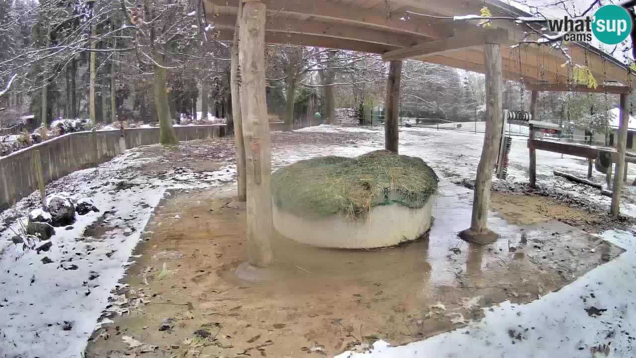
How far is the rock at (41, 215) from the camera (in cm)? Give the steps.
Opposite edges: (28, 214), (51, 216)
True span ~ 33.7 cm
Apparent span = sqrt((51 - 28)**2 + (216 - 214)**2) = 23 px
Focal length ~ 440 px
Depth = focal length * true span / apparent span = 440 * 33.7 / 23 = 644.7 cm
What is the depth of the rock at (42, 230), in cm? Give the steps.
Opposite edges: (27, 224), (54, 234)
True span ~ 38.4 cm
Apparent span = sqrt((54 - 27)**2 + (234 - 224)**2) = 29 px
Depth = focal length * true span / apparent span = 440 * 38.4 / 29 = 582.6 cm
